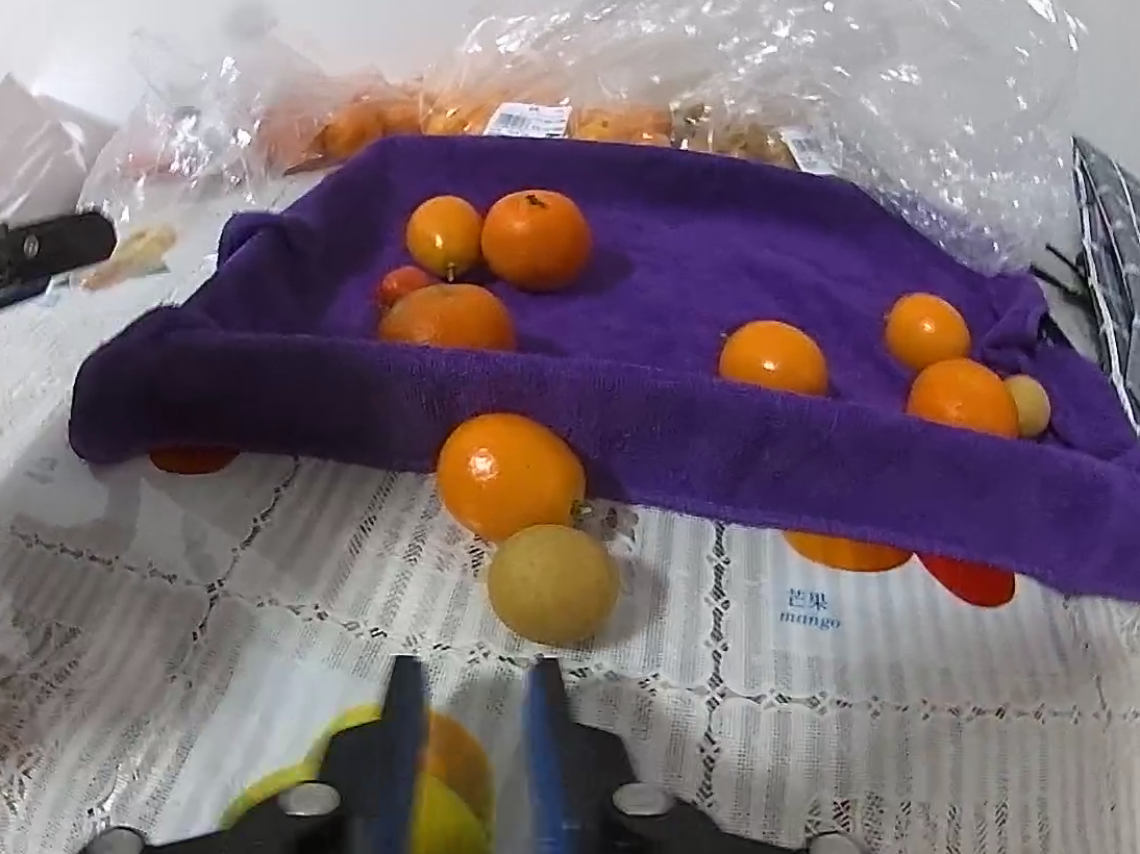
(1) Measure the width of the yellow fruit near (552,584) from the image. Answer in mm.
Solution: about 28 mm
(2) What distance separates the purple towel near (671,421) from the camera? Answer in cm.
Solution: about 15.0 cm
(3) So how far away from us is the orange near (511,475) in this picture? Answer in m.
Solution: about 0.147 m
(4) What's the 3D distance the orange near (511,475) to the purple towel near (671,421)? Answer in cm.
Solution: about 4.2 cm
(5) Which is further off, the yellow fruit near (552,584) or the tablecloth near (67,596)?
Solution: the tablecloth
